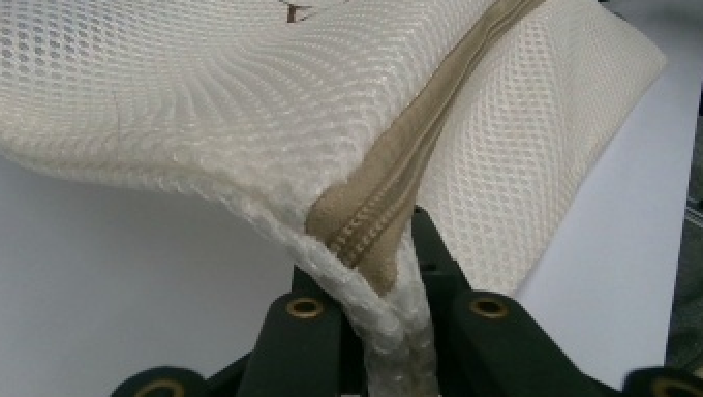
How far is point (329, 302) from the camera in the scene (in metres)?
0.07

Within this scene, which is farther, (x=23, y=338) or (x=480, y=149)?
(x=480, y=149)

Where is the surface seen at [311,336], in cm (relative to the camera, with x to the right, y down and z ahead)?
(-0.6, 2.0, 6.5)

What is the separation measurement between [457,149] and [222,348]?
93mm

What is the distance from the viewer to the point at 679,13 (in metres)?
0.32

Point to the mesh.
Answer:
(197, 77)

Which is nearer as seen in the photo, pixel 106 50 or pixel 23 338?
pixel 23 338

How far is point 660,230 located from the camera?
0.631 feet

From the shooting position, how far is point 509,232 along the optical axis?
135mm

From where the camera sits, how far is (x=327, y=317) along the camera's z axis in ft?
0.23

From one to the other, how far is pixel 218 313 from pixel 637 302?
0.15 metres

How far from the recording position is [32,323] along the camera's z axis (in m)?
0.11

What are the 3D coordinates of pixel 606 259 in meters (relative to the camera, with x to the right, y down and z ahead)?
(0.099, 0.024, 0.179)

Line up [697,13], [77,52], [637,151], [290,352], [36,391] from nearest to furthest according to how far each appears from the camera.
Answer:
[290,352] → [36,391] → [77,52] → [637,151] → [697,13]

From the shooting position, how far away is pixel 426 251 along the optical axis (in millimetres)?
86

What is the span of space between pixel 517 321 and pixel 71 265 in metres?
0.12

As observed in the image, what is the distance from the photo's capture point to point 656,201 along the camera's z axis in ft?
0.67

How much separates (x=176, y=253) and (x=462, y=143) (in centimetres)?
9.7
